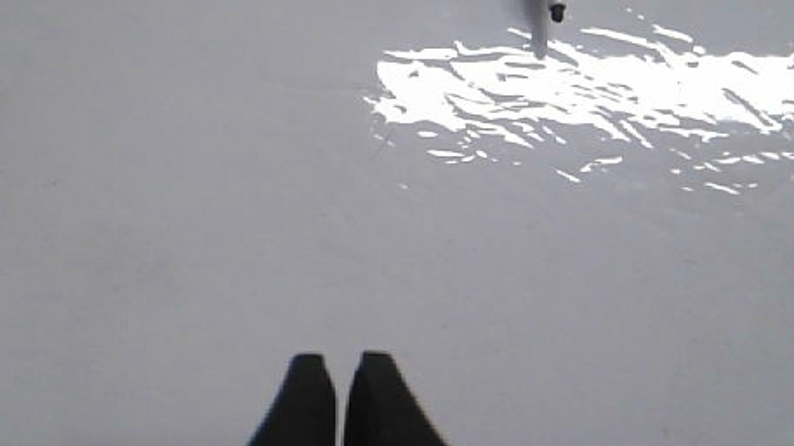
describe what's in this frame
A mostly bare, glossy grey-white surface with a bright rippled glare at upper right, a small dark-tipped object at the top edge, and two dark gripper fingers at the bottom.

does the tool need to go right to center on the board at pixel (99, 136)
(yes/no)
no

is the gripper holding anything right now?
No, there's nothing between the fingers.

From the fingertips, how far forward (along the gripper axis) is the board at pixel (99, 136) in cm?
Something like 21.3cm.

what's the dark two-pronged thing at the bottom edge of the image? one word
gripper

